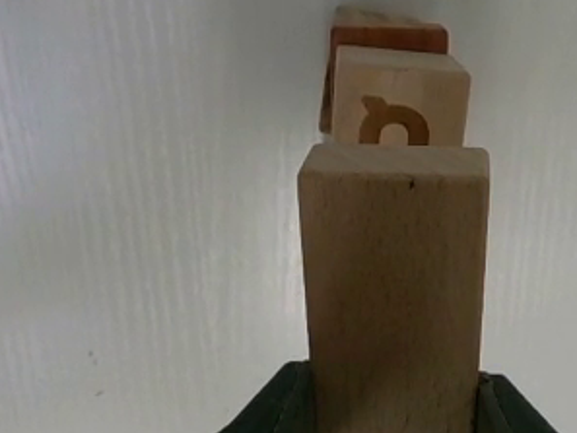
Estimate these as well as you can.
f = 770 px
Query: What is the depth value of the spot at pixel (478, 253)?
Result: About 0.119 m
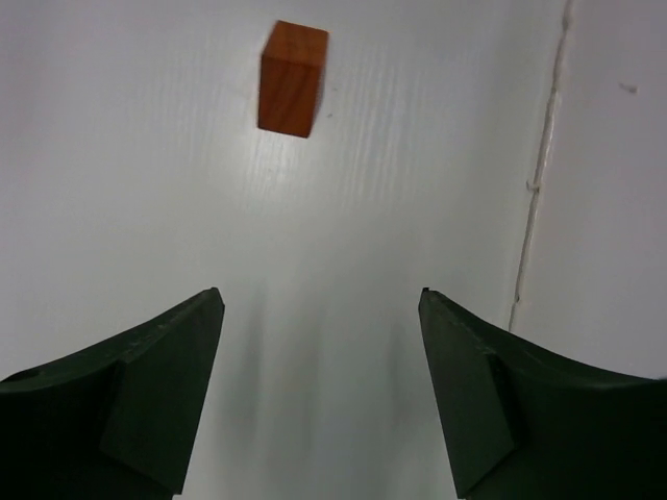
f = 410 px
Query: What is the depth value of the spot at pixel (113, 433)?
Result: About 0.079 m
